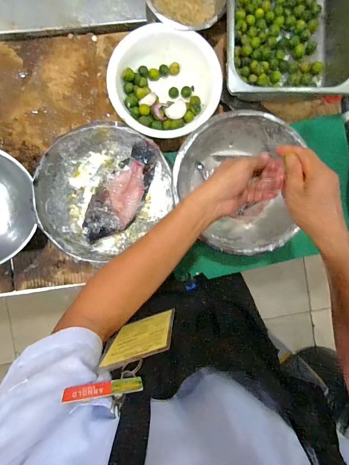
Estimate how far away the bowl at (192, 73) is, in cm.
59.2
